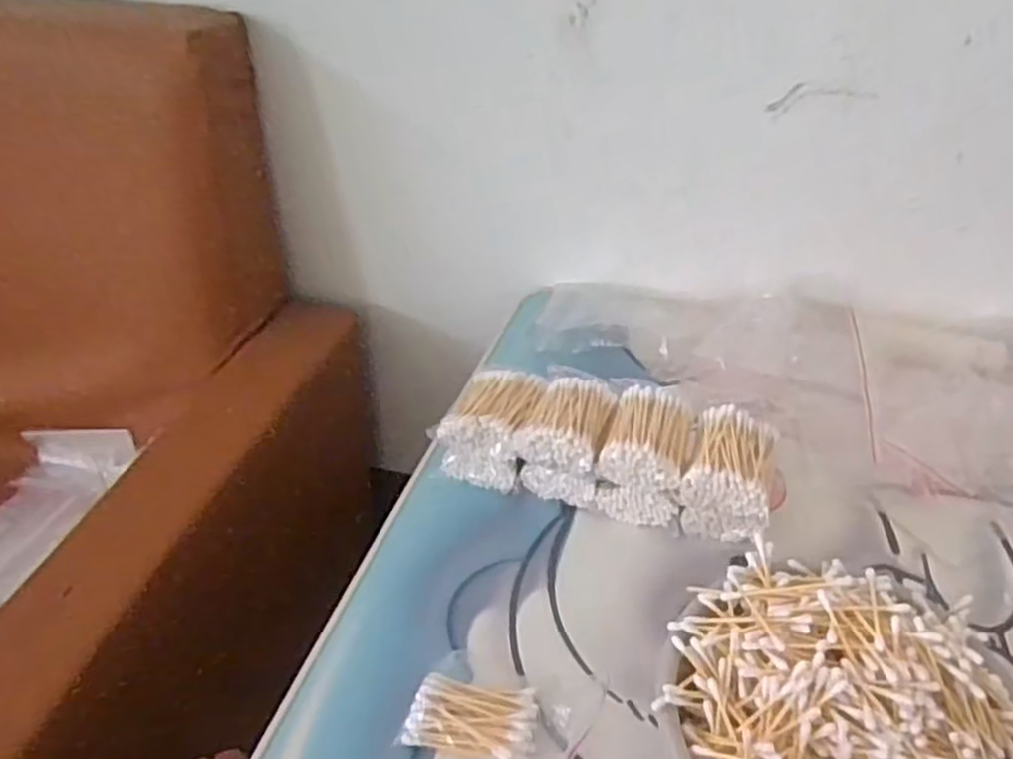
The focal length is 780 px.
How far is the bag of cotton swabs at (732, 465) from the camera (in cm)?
55.9
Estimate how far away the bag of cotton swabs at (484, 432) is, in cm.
60.9
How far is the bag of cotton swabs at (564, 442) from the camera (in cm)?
59.2
